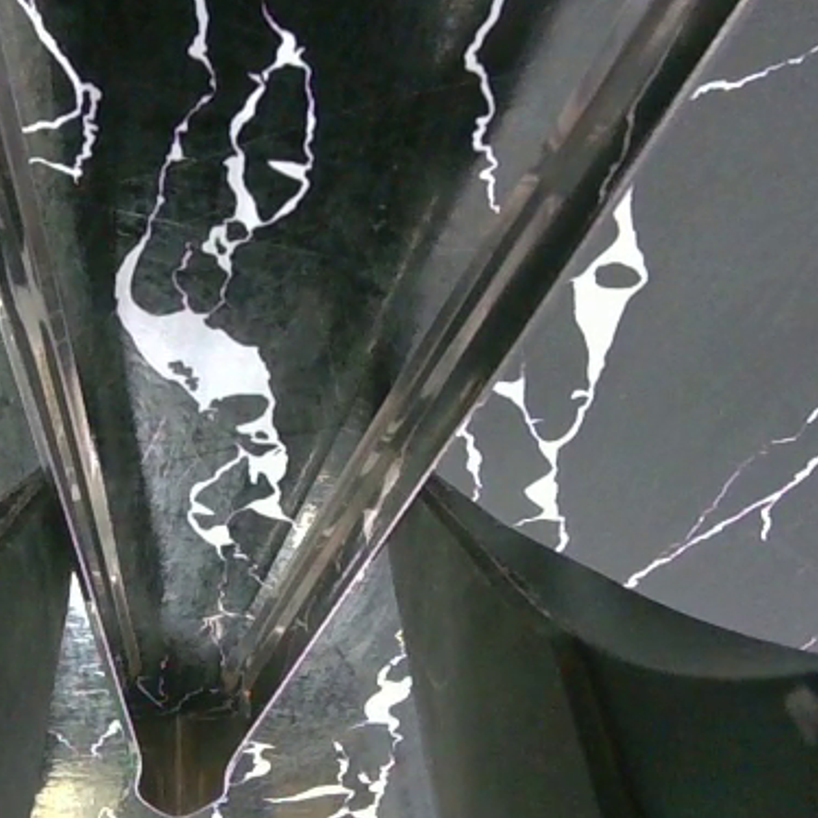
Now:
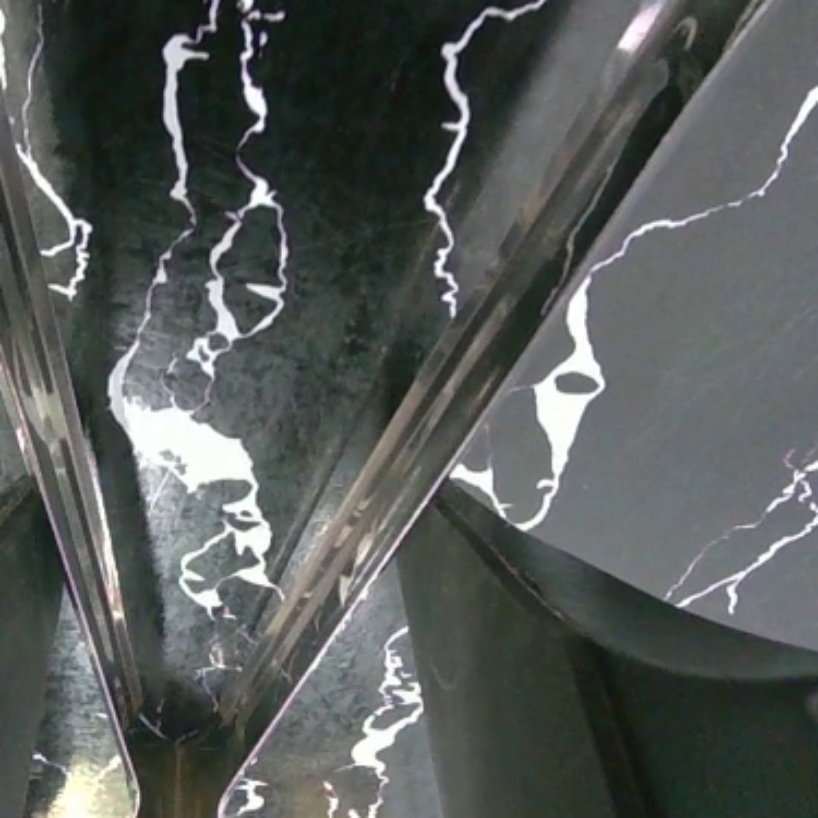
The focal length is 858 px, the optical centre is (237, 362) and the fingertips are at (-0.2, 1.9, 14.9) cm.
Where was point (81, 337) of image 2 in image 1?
[87, 226]
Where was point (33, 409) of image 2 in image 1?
[28, 317]
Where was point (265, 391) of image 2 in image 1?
[285, 289]
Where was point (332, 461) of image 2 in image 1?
[356, 373]
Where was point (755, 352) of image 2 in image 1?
[806, 237]
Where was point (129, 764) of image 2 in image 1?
[129, 725]
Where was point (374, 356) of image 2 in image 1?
[405, 246]
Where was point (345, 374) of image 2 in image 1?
[373, 267]
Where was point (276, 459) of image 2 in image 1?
[295, 371]
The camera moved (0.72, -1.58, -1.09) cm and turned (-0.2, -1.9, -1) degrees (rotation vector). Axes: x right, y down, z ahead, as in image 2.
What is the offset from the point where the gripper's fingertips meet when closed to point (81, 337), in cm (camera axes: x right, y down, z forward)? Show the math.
In image 1: (87, 226)
Lens distortion: small
With the camera's turn undone = (87, 226) rotated by (0.2, 1.9, 1) degrees = (118, 221)
Parallax in y = 221 - 337 = -116 px
Pixels from centre = 221 - 362 = -141 px
Depth = (focal length · move down - pixels from centre · move ahead) / parallax = (858 · (-1.58) - (-141) · (-1.09)) / (-116) = (-1355.64 - 153.69) / (-116) = -1509.33 / (-116) = 13.0 cm
Right of the camera = (x - centre x) · depth / focal length = (81 - 237) · 13.0 / 858 = -2.4 cm
Down from the camera = (y - centre y) · depth / focal length = (337 - 362) · 13.0 / 858 = -0.4 cm
Offset = (right, down, depth) - fingertips = (-2.4, -0.4, 13.0) - (-0.2, 1.9, 14.9) = (-2.2, -2.3, -1.9) cm
Would the fingertips close on that exact spot? no
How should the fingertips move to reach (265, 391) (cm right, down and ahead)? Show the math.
In image 1: (285, 289)
Lens distortion: small
With the camera's turn undone = (285, 289) rotated by (0.2, 1.9, 1) degrees = (315, 287)
Parallax in y = 287 - 391 = -104 px
Pixels from centre = 287 - 362 = -75 px
Depth = (focal length · move down - pixels from centre · move ahead) / parallax = (858 · (-1.58) - (-75) · (-1.09)) / (-104) = (-1355.64 - 81.75) / (-104) = -1437.39 / (-104) = 13.8 cm
Right of the camera = (x - centre x) · depth / focal length = (265 - 237) · 13.8 / 858 = 0.5 cm
Down from the camera = (y - centre y) · depth / focal length = (391 - 362) · 13.8 / 858 = 0.5 cm
Offset = (right, down, depth) - fingertips = (0.5, 0.5, 13.8) - (-0.2, 1.9, 14.9) = (0.7, -1.4, -1.1) cm
Would the fingertips close on that exact spot? maybe
